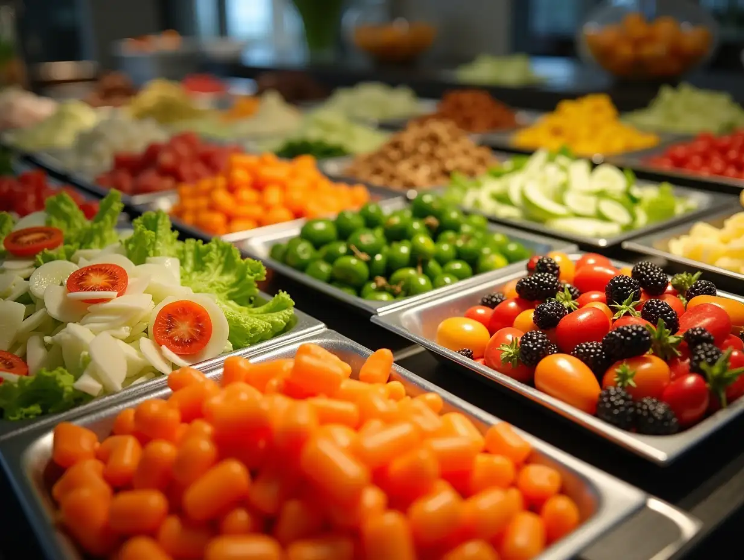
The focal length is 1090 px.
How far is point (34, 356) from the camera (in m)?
0.629
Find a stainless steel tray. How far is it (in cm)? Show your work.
Pixel: (292, 230)
Edges: (227, 239), (572, 248)
Apparent size = sqrt((572 - 227)^2 + (248 - 239)^2) = 345 px
True size: about 25.9 cm
Distance from the camera = focal length * true size / apparent size = 1090 * 25.9 / 345 = 81.8 cm
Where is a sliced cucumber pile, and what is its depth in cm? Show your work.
Pixel: (570, 195)
Edges: (452, 186), (695, 206)
Apparent size = sqrt((695 - 452)^2 + (206 - 186)^2) = 244 px
True size: about 19.6 cm
Distance from the camera = focal length * true size / apparent size = 1090 * 19.6 / 244 = 87.6 cm
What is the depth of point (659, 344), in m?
0.598
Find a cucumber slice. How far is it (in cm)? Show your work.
Pixel: (584, 227)
Edges: (545, 223), (621, 230)
Apparent size = sqrt((621 - 545)^2 + (230 - 223)^2) = 76 px
True size: about 5.7 cm
Distance from the camera = focal length * true size / apparent size = 1090 * 5.7 / 76 = 81.8 cm
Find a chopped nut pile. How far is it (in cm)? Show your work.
Pixel: (422, 157)
Edges: (346, 171), (489, 149)
Apparent size = sqrt((489 - 346)^2 + (171 - 149)^2) = 145 px
True size: about 13.5 cm
Distance from the camera = focal length * true size / apparent size = 1090 * 13.5 / 145 = 101.5 cm
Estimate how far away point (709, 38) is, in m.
1.196
